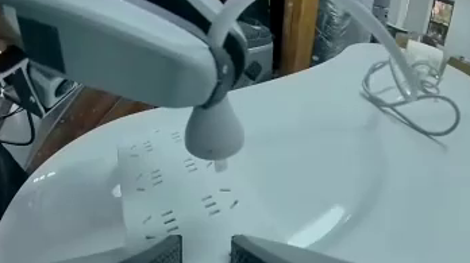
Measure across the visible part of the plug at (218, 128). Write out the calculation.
True size ~ 3.1 cm
Endpoints: (185, 146), (238, 119)
Size in pixels = sqrt((238 - 185)**2 + (146 - 119)**2) = 59 px
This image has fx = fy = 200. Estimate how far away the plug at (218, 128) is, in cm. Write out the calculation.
Distance from the camera = focal length * true size / size in pixels = 200 * 3.1 / 59 = 10.5 cm
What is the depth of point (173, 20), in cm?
6.9
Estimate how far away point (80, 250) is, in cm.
13.7
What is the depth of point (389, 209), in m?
0.137
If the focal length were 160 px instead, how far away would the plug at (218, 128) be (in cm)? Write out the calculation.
Distance from the camera = focal length * true size / size in pixels = 160 * 3.1 / 59 = 8.4 cm
